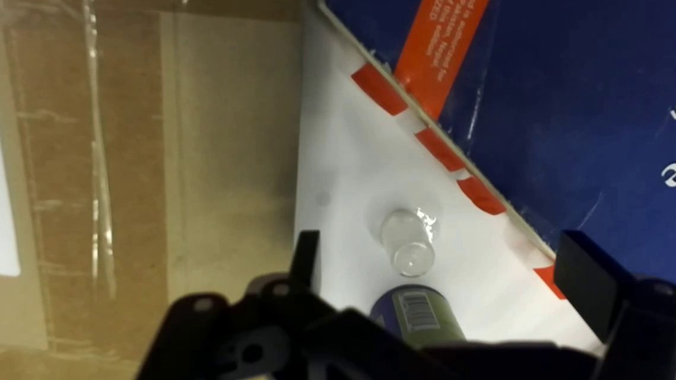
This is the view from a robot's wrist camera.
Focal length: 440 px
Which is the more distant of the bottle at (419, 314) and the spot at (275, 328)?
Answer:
the bottle at (419, 314)
